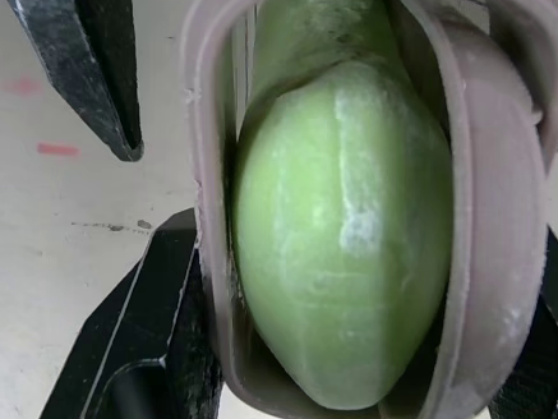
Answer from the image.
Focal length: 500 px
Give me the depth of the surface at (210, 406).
~7.3 cm
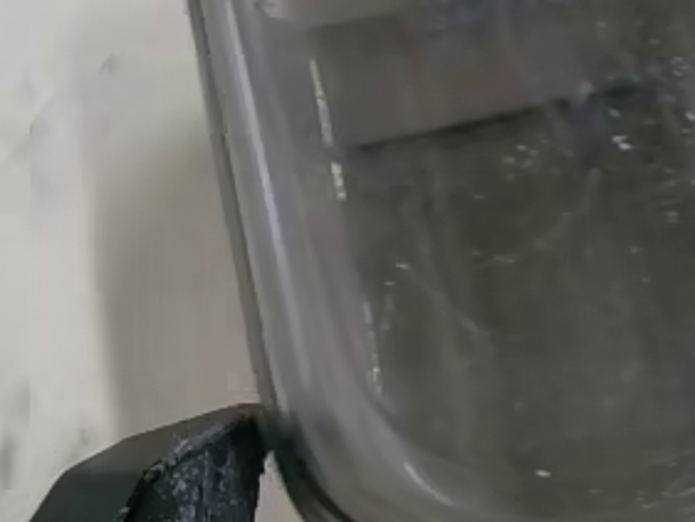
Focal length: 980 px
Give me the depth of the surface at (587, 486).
~8.2 cm
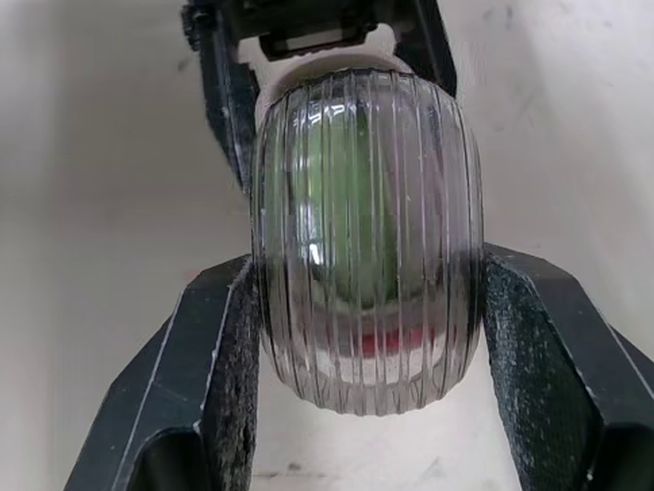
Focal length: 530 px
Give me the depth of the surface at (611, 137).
~21.2 cm
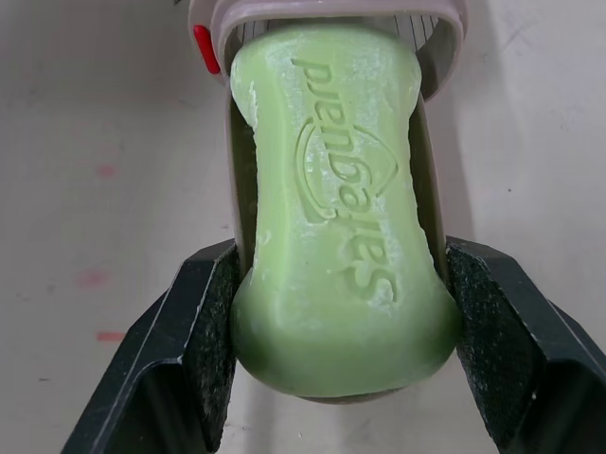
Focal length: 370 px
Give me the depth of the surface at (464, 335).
~8.1 cm
